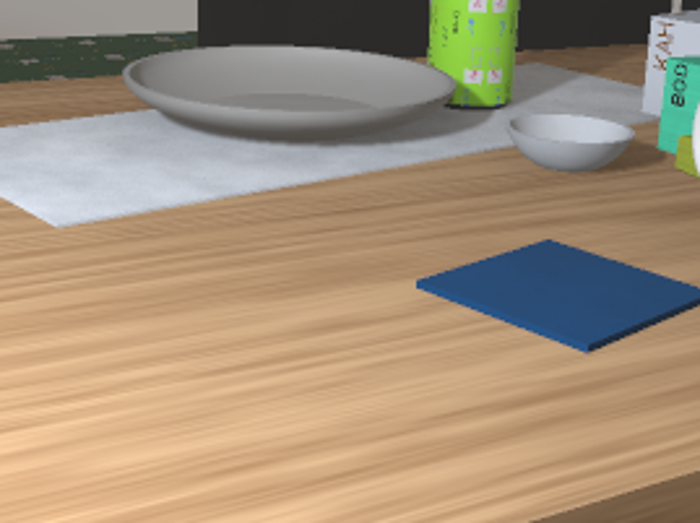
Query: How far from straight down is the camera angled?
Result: 71 deg
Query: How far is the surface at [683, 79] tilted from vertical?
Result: 1 deg
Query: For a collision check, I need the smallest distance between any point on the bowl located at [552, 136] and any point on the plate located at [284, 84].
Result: 4.8 cm
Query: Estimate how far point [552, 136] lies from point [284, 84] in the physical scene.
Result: 23.4 cm
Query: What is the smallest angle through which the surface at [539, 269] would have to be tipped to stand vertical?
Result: 90 deg
